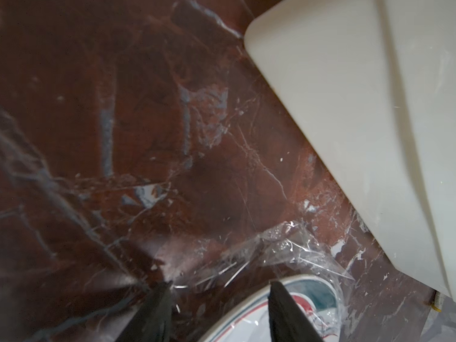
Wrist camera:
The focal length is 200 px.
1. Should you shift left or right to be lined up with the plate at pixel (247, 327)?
Right
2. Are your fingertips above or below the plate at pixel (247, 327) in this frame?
Above
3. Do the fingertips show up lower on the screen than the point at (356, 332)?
No
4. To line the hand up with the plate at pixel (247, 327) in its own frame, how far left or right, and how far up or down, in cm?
2cm right, 4cm down
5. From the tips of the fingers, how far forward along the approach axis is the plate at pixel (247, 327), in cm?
Roughly 1cm
